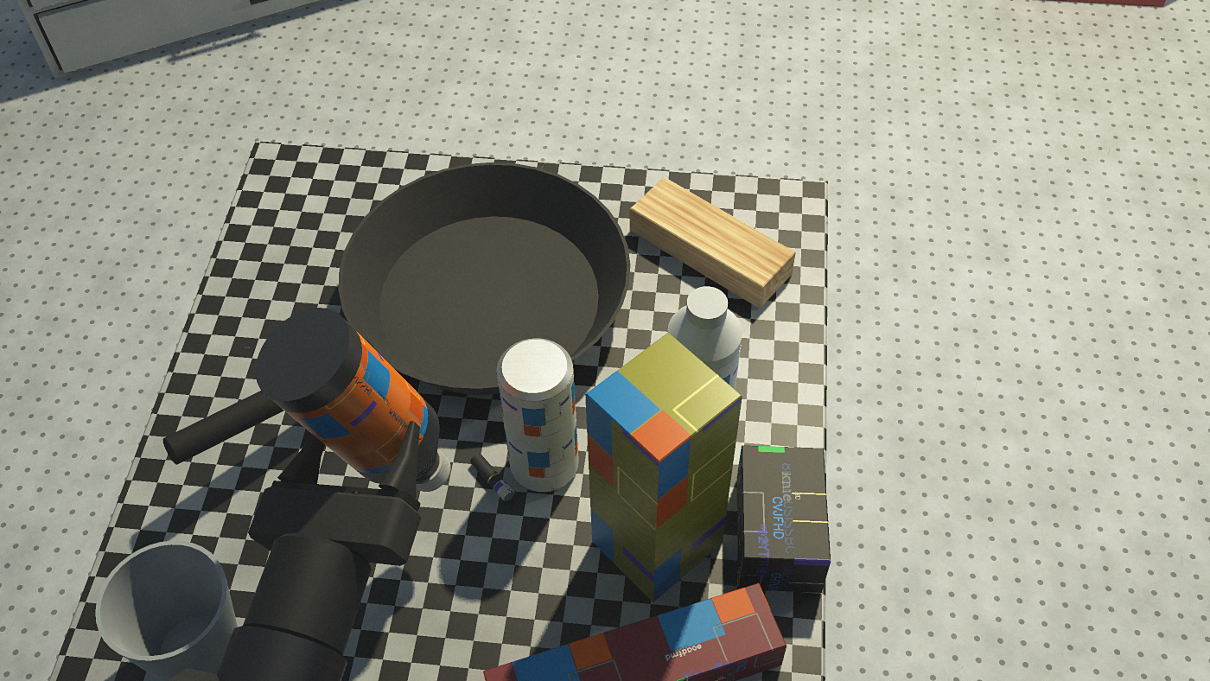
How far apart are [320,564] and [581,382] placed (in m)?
0.330

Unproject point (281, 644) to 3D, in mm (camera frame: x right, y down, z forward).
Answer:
(-184, 173, 712)

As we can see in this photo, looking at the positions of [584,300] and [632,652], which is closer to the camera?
[632,652]

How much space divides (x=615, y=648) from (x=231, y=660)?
0.257 m

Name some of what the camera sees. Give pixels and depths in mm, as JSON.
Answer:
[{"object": "pan", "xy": [465, 282], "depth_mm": 1075}, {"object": "battery", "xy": [492, 477], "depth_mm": 954}]

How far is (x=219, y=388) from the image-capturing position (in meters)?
1.018

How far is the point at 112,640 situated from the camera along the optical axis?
803mm

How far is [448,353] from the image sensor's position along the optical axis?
1.031 meters

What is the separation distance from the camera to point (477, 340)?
40.86 inches

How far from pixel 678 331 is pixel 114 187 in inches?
55.58

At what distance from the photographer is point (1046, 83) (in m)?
2.151

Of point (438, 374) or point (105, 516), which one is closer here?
point (438, 374)

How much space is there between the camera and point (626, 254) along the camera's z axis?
1037 mm

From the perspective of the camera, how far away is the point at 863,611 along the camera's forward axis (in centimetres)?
158.5

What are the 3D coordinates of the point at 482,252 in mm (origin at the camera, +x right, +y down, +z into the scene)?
(-107, -77, 1094)

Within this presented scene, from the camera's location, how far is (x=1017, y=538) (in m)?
1.642

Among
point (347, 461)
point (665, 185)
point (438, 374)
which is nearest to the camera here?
point (347, 461)

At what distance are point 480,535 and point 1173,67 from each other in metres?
1.750
